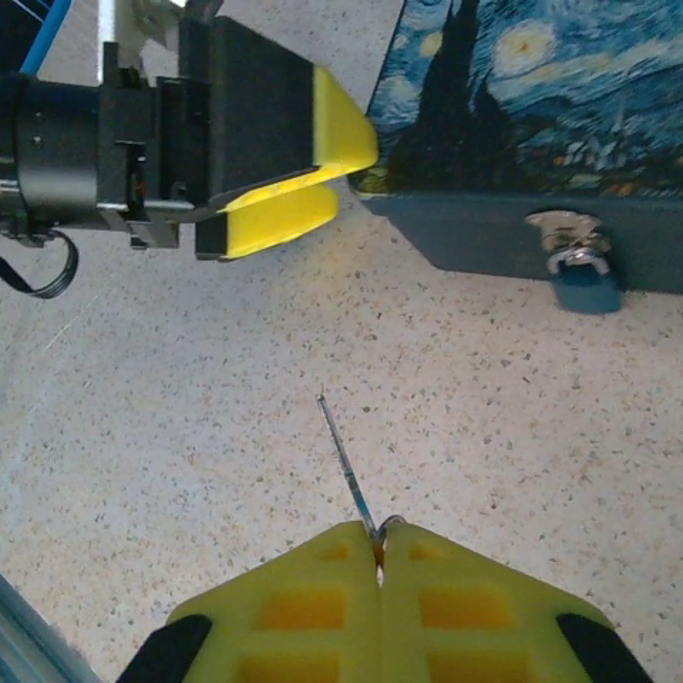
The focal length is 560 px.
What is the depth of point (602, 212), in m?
0.172
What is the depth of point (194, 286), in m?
0.365
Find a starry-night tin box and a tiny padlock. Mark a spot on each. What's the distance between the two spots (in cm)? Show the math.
Starry-night tin box: pixel (666, 120), depth ~ 16.3 cm
Tiny padlock: pixel (581, 276), depth ~ 20.6 cm
Gap across the image ~ 4.2 cm
Depth gap = 20.6 - 16.3 = 4.3 cm
Straight-line distance = sqrt(gap across the image**2 + depth gap**2) = sqrt(4.2**2 + 4.3**2) = 6.0 cm
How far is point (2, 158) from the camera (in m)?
0.195
